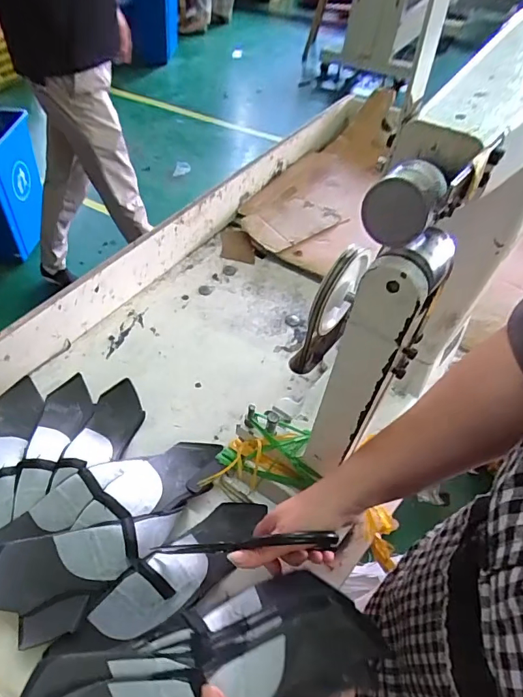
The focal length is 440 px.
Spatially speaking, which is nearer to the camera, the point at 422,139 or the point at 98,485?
the point at 422,139

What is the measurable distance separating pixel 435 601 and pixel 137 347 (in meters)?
0.519

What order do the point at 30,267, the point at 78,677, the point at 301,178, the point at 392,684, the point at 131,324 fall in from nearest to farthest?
1. the point at 78,677
2. the point at 392,684
3. the point at 131,324
4. the point at 301,178
5. the point at 30,267

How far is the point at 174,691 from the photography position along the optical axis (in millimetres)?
292

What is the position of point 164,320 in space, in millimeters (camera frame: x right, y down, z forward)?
(-167, -37, 735)

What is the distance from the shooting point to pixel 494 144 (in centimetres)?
29.2

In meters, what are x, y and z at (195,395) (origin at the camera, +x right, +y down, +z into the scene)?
(-0.103, 0.075, 0.643)

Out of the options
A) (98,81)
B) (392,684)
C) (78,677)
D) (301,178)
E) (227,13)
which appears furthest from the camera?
(227,13)

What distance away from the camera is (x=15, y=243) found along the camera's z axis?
67.62 inches

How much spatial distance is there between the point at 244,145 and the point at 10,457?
78.03 inches

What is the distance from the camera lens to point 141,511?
1.510 feet

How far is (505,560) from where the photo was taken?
0.234 m

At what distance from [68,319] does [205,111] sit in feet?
6.246

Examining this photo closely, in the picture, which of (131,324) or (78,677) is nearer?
(78,677)

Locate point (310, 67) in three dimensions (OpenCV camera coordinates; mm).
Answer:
(166, -1218, 2443)

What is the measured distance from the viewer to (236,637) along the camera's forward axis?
331 mm

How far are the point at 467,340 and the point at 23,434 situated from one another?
66.6cm

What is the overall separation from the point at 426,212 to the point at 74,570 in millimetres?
436

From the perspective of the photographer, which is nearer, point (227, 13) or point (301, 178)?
point (301, 178)

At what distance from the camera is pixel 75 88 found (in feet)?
3.857

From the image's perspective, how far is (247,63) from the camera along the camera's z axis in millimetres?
2413

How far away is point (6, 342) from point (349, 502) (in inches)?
19.22

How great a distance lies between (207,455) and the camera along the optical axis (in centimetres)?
55.4
